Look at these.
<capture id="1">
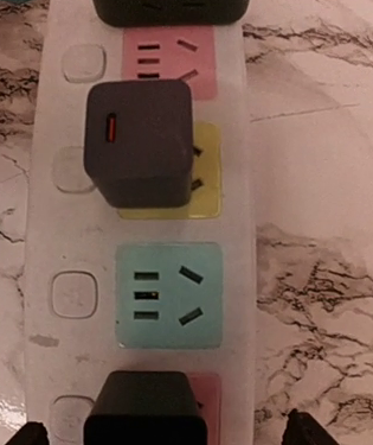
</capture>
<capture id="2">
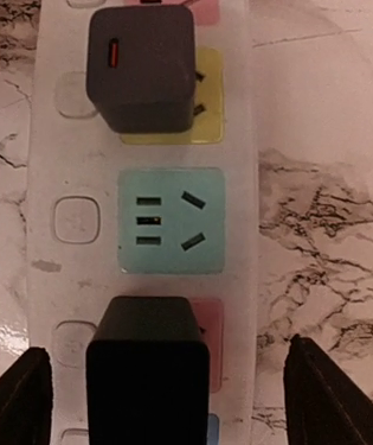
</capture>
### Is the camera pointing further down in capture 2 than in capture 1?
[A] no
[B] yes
B

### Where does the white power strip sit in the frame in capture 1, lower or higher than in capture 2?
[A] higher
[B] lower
B

